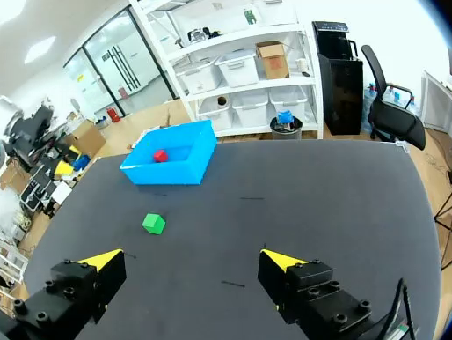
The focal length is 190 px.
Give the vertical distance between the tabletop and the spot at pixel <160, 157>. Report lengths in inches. 1.0
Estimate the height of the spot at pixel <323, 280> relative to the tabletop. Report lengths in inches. 7.2
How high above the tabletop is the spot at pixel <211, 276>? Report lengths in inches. 0.0
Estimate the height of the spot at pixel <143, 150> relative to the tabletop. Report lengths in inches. 1.8
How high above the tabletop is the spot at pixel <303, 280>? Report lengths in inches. 7.5
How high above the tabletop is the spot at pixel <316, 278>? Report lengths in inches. 7.3
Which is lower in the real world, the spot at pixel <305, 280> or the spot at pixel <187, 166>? spot at pixel <187, 166>
